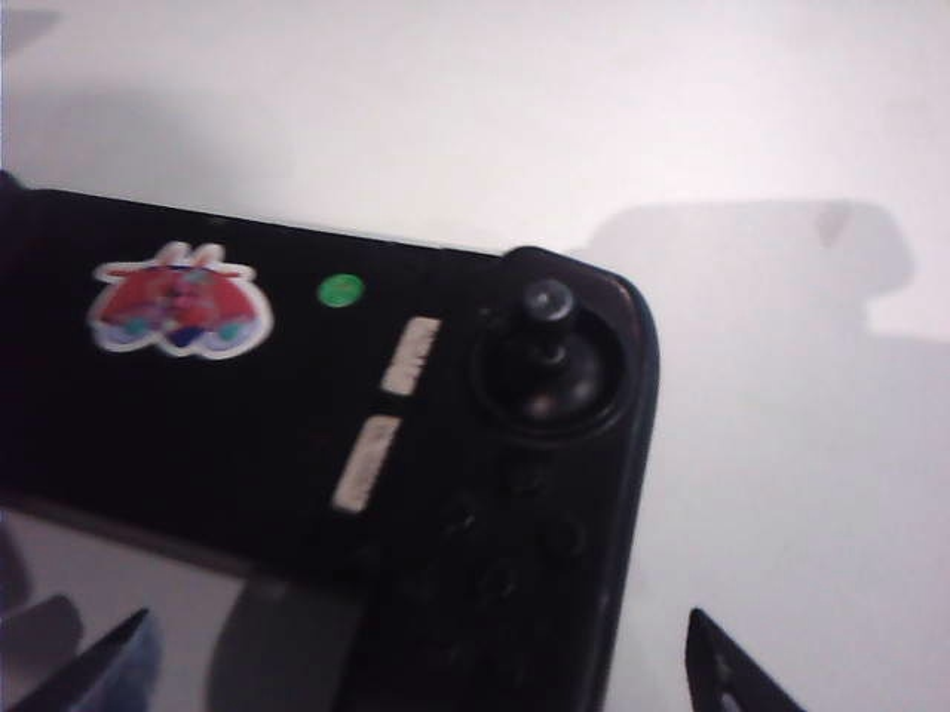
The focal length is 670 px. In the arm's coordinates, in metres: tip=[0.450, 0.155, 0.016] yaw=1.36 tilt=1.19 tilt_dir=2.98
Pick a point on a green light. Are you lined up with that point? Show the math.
Green light: pixel (342, 289)
Spot straight below the gripper: (431, 632)
Gap right in the picture: about -0.026 m
Gap up in the picture: about 0.074 m
Picture right, in the arm's axes = (cos(yaw), sin(yaw)) = (cos(1.36), sin(1.36)) = (0.209, 0.978)
Picture up, in the arm's axes = (-sin(yaw), cos(yaw)) = (-0.978, 0.209)
Move = gap right * picture right + gap up * picture up = -0.026 * (0.209, 0.978) + 0.074 * (-0.978, 0.209) = (-0.078, -0.010) m
Target = tip + move = (0.450, 0.155) + (-0.078, -0.010) = (0.372, 0.145) m
Length of the move = sqrt((-0.078)^2 + (-0.010)^2) = 0.079 m
Lined up (within 0.02 m)? 0.079 >= 0.02, so no
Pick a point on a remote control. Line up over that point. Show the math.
Remote control: pixel (410, 423)
Spot straight below the gripper: (431, 632)
Gap right in the picture: about -0.007 m
Gap up in the picture: about 0.038 m
Picture right, in the arm's axes = (cos(yaw), sin(yaw)) = (cos(1.36), sin(1.36)) = (0.209, 0.978)
Picture up, in the arm's axes = (-sin(yaw), cos(yaw)) = (-0.978, 0.209)
Move = gap right * picture right + gap up * picture up = -0.007 * (0.209, 0.978) + 0.038 * (-0.978, 0.209) = (-0.039, 0.001) m
Target = tip + move = (0.450, 0.155) + (-0.039, 0.001) = (0.411, 0.156) m
Length of the move = sqrt((-0.039)^2 + 0.001^2) = 0.039 m
Already lined up (within 0.02 m)? 0.039 >= 0.02, so no
